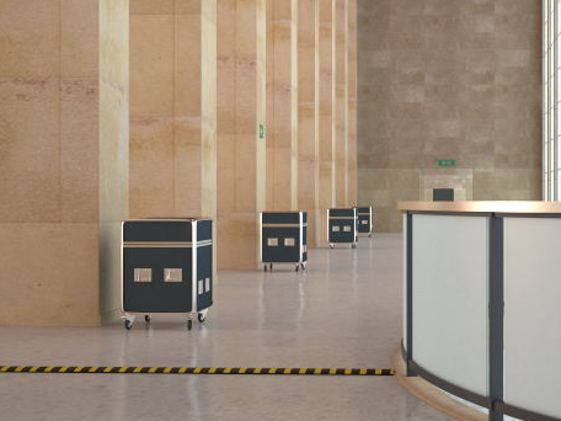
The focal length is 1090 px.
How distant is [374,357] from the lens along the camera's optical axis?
40.4ft

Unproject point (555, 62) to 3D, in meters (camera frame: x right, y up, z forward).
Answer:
(13.80, 7.46, 53.63)

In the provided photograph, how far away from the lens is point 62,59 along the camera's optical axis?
15.8 metres

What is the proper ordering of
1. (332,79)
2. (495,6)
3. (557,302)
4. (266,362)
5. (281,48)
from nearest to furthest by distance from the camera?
(557,302) → (266,362) → (281,48) → (332,79) → (495,6)

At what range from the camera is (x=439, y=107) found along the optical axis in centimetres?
6186

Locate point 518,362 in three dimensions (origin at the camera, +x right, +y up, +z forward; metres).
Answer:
(1.80, -1.15, 8.12)

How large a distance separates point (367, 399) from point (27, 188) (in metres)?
7.87

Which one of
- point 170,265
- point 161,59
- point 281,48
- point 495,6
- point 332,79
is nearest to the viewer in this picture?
point 170,265

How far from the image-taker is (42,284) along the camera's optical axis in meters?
15.9

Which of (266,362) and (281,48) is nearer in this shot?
(266,362)

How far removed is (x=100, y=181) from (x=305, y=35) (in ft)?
88.7

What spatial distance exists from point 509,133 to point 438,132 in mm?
4080

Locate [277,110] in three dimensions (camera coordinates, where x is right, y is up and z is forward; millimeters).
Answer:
(-80, 3246, 35382)

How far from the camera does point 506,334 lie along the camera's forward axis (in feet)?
27.2

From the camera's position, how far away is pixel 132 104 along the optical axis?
73.9 feet

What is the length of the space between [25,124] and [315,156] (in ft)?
87.3

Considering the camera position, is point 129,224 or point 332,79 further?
point 332,79

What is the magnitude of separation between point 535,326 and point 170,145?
50.0ft

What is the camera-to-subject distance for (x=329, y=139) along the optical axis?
4838cm

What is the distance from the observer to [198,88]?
73.1 feet

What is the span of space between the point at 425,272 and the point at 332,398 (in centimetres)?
143

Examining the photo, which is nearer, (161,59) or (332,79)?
(161,59)

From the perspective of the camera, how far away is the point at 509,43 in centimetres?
6124
